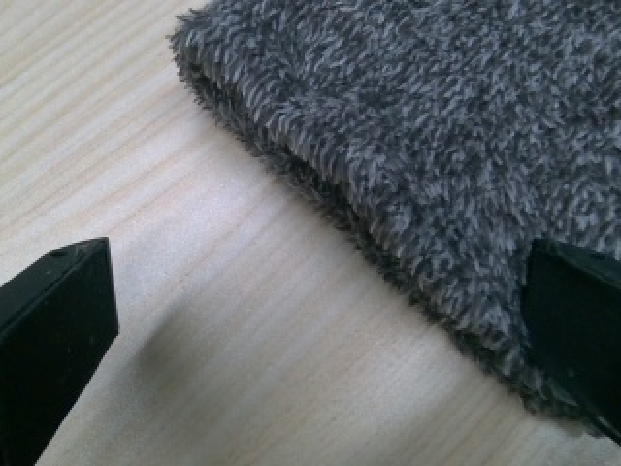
distance from point (598, 348) to point (474, 284) (millimetres) ... 22
depth at point (490, 123) (millimetres) ... 101
point (16, 332) z-depth (millimetres) ... 57
which nearer point (598, 348) vs point (575, 228) ... point (598, 348)
point (441, 437) depth (from camera) (millimetres) ... 97
lens-to-point (474, 284) distance (millimetres) ... 87
point (373, 257) range from camera (millimetres) ... 110
real distance point (441, 437) to point (16, 332) (millimetres) ... 88
